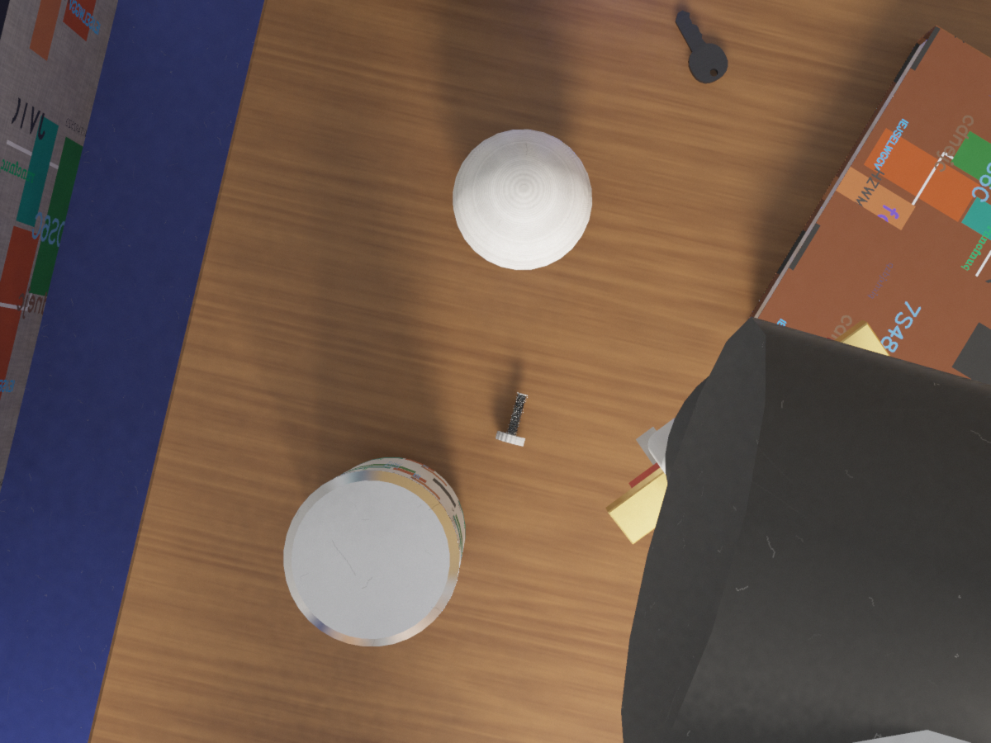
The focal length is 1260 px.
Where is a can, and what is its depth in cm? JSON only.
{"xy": [376, 551], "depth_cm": 52.4}
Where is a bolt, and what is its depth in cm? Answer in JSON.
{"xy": [514, 423], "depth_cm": 62.5}
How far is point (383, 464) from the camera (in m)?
0.570
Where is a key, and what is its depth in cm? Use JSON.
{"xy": [701, 52], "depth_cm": 63.4}
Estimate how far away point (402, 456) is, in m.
0.634
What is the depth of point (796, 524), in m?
0.237
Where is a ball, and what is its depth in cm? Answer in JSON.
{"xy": [522, 199], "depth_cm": 57.0}
